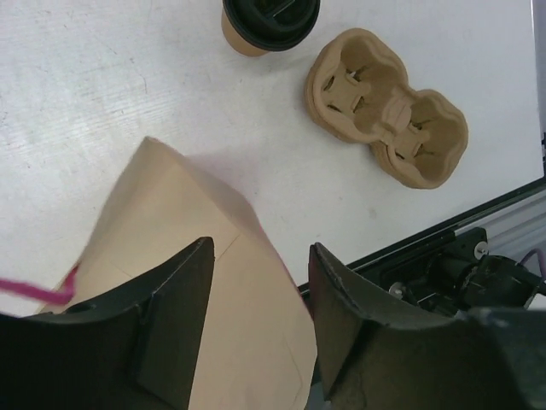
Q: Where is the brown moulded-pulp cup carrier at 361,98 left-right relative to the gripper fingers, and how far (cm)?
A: 11.0 cm to the right
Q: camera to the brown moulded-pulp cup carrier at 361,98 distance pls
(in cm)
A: 40.5 cm
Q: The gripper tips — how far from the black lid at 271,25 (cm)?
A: 21.1 cm
